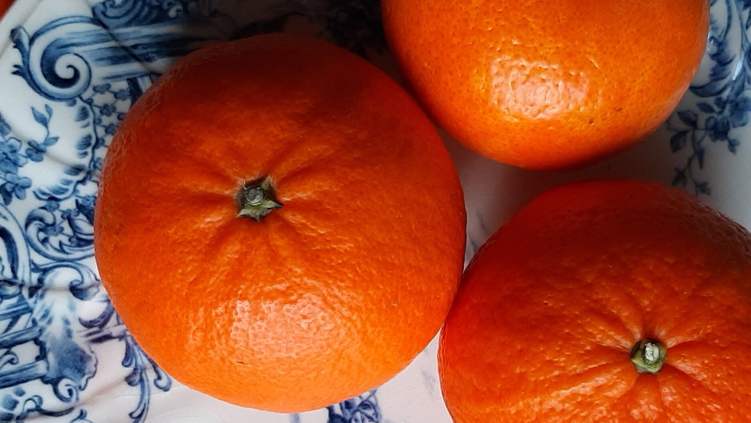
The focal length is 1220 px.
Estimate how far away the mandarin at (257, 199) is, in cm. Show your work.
Edges: (280, 33), (280, 413)
Actual size ≈ 7.2 cm
Size in the image = 413 - 33 = 380 px
Depth = focal length · actual size / size in the image = 1220 · 7.2 / 380 = 23.1 cm
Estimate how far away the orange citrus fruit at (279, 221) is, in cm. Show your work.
Edges: (279, 33), (279, 412)
Actual size ≈ 7.2 cm
Size in the image = 412 - 33 = 379 px
Depth = focal length · actual size / size in the image = 1220 · 7.2 / 379 = 23.2 cm
